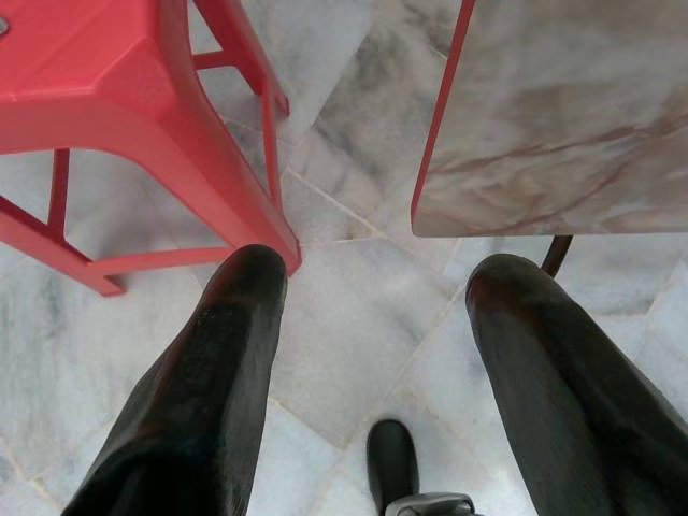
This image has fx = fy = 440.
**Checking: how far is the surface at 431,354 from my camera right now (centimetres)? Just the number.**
66.9

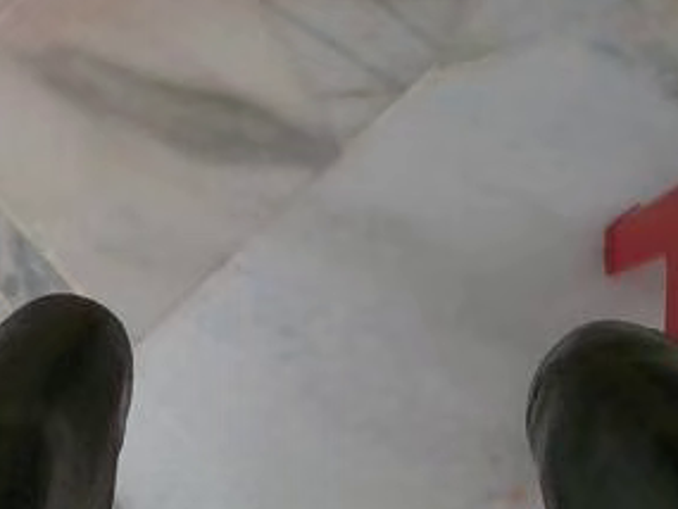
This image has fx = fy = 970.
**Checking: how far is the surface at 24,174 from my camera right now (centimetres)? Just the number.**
73.8

